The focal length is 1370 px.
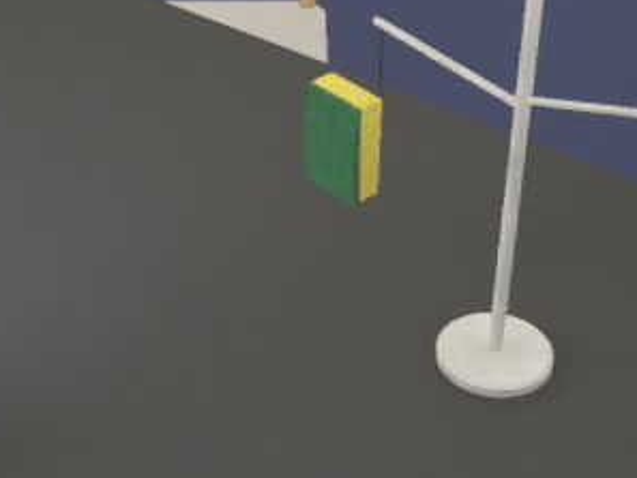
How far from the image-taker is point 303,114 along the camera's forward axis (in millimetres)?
1554

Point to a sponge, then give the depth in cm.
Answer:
(342, 138), 121.2 cm

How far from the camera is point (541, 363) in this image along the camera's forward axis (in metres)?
1.206

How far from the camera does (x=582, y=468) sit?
1.128 m

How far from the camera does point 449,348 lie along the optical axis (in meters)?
1.219

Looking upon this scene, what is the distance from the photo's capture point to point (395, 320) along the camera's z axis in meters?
1.269
